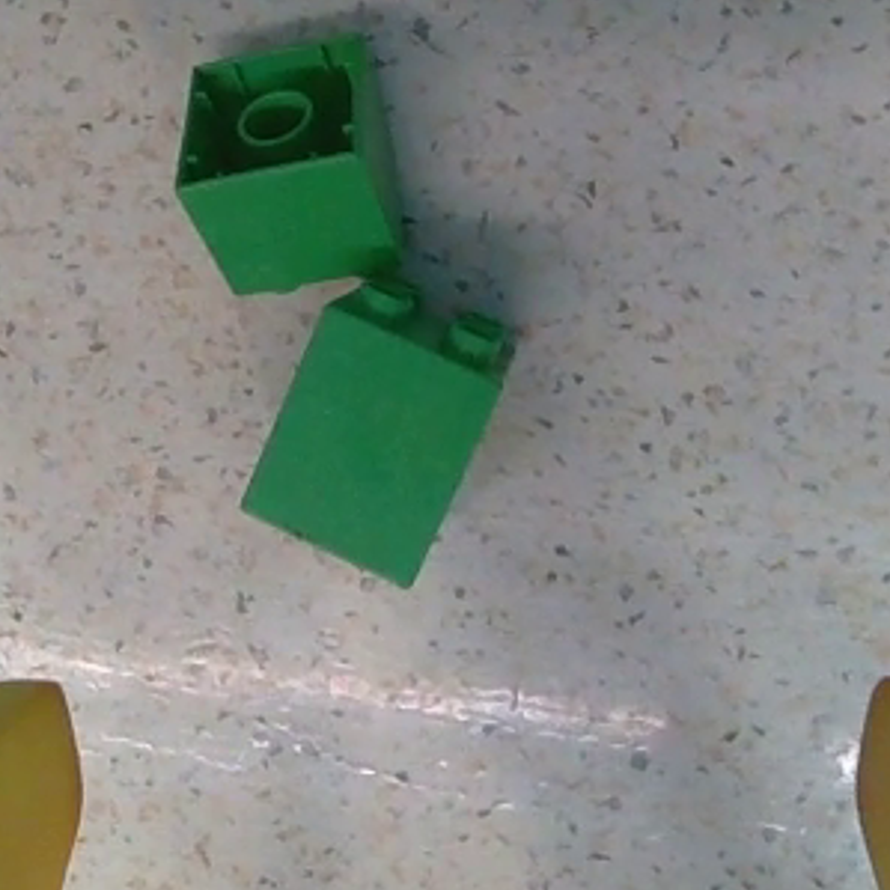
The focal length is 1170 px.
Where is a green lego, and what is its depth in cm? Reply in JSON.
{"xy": [394, 391], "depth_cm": 18.8}
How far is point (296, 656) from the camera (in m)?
0.230
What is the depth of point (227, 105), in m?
0.207
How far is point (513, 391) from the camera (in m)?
0.218
